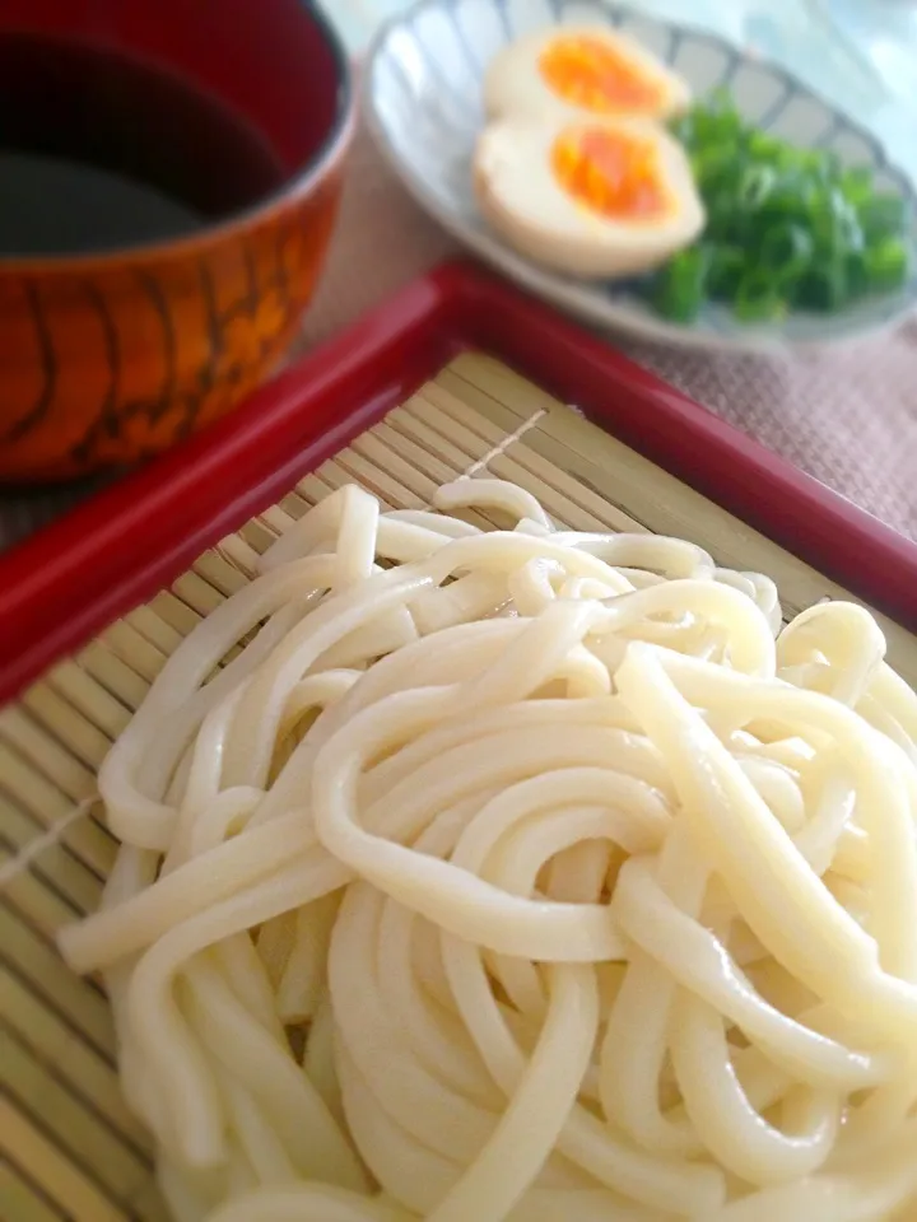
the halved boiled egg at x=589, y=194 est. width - 3.4 cm
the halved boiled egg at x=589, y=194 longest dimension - 5.2 cm
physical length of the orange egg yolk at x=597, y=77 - 3.0 cm
